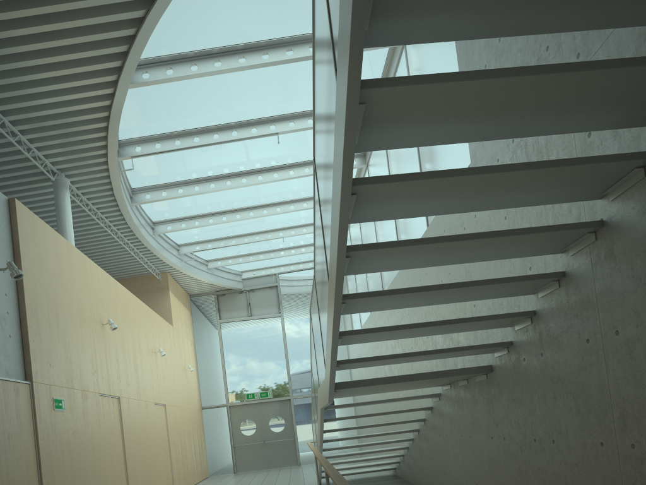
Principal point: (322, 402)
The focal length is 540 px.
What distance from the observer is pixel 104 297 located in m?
8.60

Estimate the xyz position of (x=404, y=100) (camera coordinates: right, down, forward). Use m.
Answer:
(0.33, -1.22, 2.16)

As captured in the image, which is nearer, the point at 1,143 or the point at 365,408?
the point at 1,143

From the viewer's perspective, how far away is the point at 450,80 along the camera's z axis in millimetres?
2069

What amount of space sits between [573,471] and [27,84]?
6.74 meters

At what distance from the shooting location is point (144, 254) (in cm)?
1214

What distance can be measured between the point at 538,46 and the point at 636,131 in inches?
51.7

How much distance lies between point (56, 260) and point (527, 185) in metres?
6.13

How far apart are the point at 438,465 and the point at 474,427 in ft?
5.72

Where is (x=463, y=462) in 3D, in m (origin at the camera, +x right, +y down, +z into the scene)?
(1.64, 0.69, 6.26)

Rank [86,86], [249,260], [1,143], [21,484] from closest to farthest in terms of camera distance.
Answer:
1. [21,484]
2. [86,86]
3. [1,143]
4. [249,260]

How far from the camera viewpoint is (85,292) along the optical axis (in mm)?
7790

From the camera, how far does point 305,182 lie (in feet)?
35.9

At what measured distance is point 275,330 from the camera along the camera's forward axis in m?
16.8

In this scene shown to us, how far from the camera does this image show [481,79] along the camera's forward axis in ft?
6.82

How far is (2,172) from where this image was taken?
756 cm

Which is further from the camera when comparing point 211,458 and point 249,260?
point 211,458

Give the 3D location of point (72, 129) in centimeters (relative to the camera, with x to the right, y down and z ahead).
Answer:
(-318, -347, 680)

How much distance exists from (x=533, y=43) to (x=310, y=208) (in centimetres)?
857

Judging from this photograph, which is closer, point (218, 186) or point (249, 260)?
point (218, 186)

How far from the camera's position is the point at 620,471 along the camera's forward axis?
126 inches

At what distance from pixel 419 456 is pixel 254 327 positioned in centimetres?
959

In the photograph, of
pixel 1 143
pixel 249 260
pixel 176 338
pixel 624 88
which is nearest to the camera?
pixel 624 88
